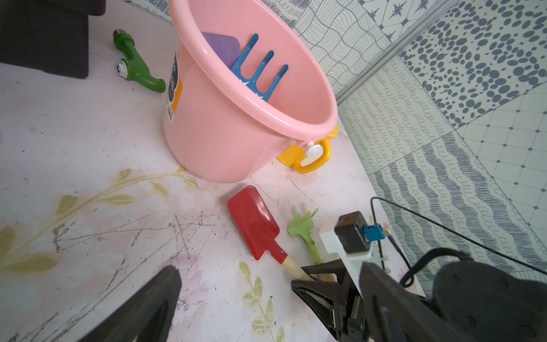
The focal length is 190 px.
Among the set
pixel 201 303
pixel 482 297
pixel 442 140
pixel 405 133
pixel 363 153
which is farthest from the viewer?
pixel 363 153

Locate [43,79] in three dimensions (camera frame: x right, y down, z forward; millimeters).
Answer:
(-275, -99, 232)

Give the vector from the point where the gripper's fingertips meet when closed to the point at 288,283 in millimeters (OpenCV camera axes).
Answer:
(29, 122, 208)

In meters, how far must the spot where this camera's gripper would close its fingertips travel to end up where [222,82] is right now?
0.126

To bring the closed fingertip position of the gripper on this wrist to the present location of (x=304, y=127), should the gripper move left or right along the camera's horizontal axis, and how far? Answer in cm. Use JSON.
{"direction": "right", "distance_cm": 3.3}

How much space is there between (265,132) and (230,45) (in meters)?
0.179

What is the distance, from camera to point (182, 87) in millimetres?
194

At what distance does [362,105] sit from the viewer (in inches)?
31.25

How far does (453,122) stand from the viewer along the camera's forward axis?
1.872 feet

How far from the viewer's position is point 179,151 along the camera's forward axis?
256 millimetres

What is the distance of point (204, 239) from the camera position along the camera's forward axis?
259 mm

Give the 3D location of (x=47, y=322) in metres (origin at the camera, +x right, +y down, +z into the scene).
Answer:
(-0.182, 0.120, 0.157)

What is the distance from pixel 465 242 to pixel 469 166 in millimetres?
198

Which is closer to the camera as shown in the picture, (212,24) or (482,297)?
(482,297)

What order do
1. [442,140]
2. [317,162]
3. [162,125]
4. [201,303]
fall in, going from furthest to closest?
[442,140] > [317,162] > [162,125] > [201,303]

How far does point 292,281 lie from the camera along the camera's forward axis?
0.927ft

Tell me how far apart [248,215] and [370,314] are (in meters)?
0.214

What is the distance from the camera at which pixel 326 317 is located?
0.822 feet

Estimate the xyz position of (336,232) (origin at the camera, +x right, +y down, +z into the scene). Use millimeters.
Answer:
(71, 66, 205)

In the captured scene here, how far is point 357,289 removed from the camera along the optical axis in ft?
0.746

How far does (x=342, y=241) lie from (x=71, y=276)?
0.858ft

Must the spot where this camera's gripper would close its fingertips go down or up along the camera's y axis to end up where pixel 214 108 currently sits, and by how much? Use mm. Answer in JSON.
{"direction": "up", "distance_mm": 102}

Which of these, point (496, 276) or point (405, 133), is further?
point (405, 133)

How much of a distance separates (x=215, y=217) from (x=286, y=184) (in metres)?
0.173

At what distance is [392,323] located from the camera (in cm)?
7.8

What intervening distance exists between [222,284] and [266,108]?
21.5 centimetres

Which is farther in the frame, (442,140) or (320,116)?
(442,140)
